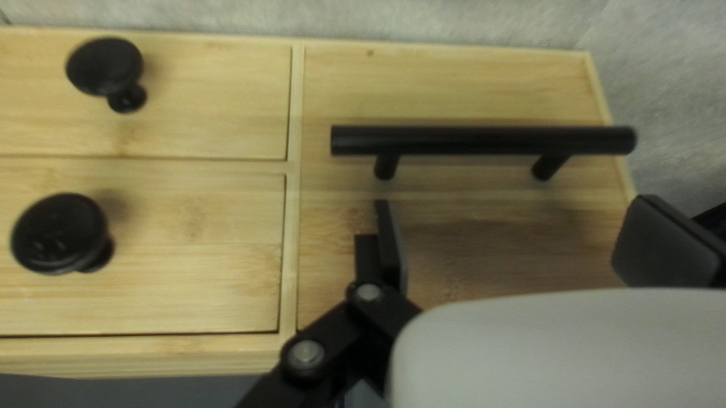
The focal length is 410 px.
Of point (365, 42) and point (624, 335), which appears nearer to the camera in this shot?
point (624, 335)

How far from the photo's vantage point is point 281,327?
0.155 metres

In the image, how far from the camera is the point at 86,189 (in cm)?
17.2

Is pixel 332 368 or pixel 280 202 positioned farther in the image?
pixel 280 202

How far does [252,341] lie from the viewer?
0.502 ft

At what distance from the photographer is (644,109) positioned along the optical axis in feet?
0.936

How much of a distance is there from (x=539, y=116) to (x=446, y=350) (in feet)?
0.543

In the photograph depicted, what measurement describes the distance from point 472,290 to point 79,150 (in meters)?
0.179

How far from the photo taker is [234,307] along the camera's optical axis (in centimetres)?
15.8

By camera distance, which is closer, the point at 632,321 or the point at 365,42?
the point at 632,321

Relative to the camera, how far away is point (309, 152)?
186mm

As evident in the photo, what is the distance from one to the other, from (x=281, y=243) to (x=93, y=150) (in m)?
0.095

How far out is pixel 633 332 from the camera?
0.074 metres

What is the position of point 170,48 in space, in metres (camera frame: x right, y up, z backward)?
(-0.095, 0.079, -0.204)

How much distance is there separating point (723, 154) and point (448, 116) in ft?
0.978

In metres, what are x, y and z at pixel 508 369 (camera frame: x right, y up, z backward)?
(0.025, -0.027, -0.068)

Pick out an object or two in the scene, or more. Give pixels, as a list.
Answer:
- bar handle (483,141)

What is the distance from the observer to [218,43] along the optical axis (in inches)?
8.18
